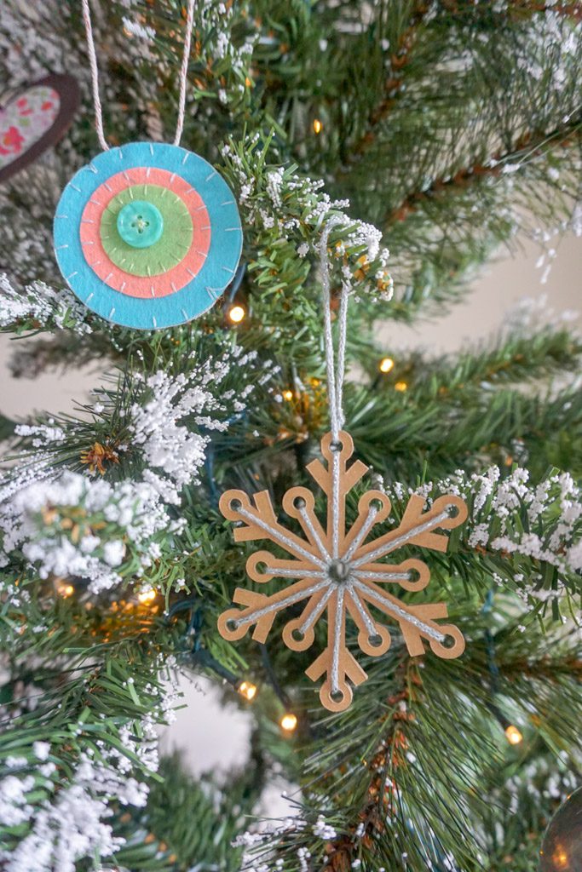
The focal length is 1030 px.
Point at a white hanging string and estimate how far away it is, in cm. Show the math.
Location: (328, 335)
Edge pixels: (330, 219), (337, 440)
Size in pixels = sqrt((337 - 330)**2 + (440 - 219)**2) = 221 px
Physical size ~ 8.7 cm
Distance from the camera = focal length * physical size / size in pixels = 1030 * 8.7 / 221 = 40.5 cm
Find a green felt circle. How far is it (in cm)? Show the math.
Location: (166, 242)
Edge pixels: (110, 258), (186, 206)
Size in pixels = sqrt((186 - 110)**2 + (258 - 206)**2) = 92 px
Physical size ~ 3.6 cm
Distance from the camera = focal length * physical size / size in pixels = 1030 * 3.6 / 92 = 40.3 cm
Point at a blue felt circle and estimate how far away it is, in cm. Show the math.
Location: (150, 304)
Edge pixels: (56, 215), (239, 259)
Size in pixels = sqrt((239 - 56)**2 + (259 - 215)**2) = 188 px
Physical size ~ 7.3 cm
Distance from the camera = focal length * physical size / size in pixels = 1030 * 7.3 / 188 = 40.0 cm
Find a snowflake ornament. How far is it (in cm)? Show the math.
Location: (341, 572)
Edge pixels: (242, 491), (446, 658)
Size in pixels = sqrt((446 - 242)**2 + (658 - 491)**2) = 264 px
Physical size ~ 10.2 cm
Distance from the camera = focal length * physical size / size in pixels = 1030 * 10.2 / 264 = 39.8 cm
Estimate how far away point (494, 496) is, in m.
0.390
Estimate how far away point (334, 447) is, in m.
0.403
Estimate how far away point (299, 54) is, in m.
0.477
